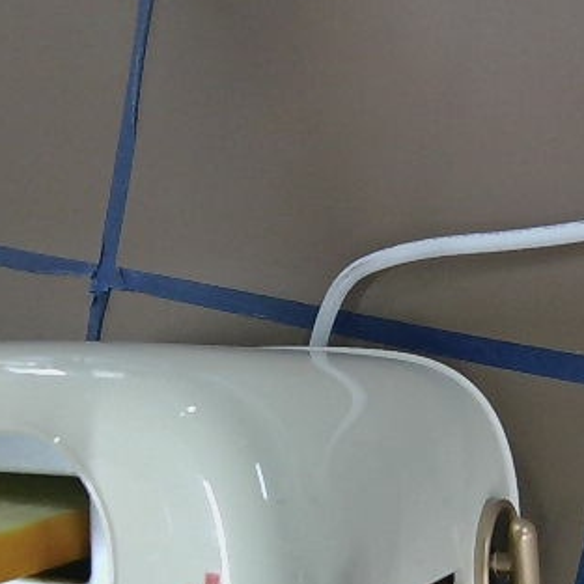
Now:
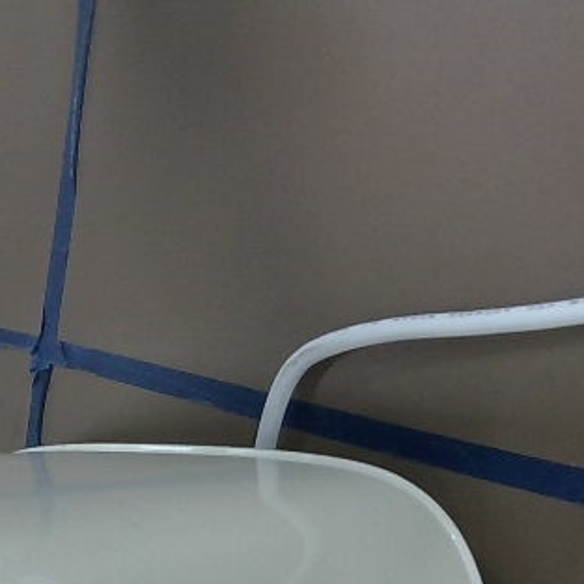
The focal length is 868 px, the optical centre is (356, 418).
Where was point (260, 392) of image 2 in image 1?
[310, 305]
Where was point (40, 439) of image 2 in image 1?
hidden
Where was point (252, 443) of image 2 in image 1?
[307, 342]
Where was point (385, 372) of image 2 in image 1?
[421, 284]
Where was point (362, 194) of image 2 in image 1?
[403, 139]
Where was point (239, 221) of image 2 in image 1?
[292, 161]
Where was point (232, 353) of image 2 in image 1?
[283, 273]
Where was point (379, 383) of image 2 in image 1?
[416, 294]
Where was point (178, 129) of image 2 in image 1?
[236, 83]
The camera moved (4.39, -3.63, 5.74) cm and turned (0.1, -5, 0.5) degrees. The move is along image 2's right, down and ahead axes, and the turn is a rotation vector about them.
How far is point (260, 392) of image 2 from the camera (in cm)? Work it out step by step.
Same point in image 1: (310, 305)
Lens distortion: small
Without the rotation = (310, 305) rotated by (-0.1, 5, -0.5) degrees = (385, 307)
Disparity in x = 385 − 260 = 125 px
Pixels from centre = 385 − 356 = 29 px
Depth = (focal length × move right − pixels from centre × move ahead) ÷ disparity = (868 × 4.39 − 29 × 5.74) ÷ 125 = (3810.52 − 166.46) ÷ 125 = 3644.06 ÷ 125 = 29.2 cm
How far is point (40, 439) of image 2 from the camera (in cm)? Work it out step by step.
Same point in image 1: hidden, so can't triangulate
Depth ≈ 35.4 cm
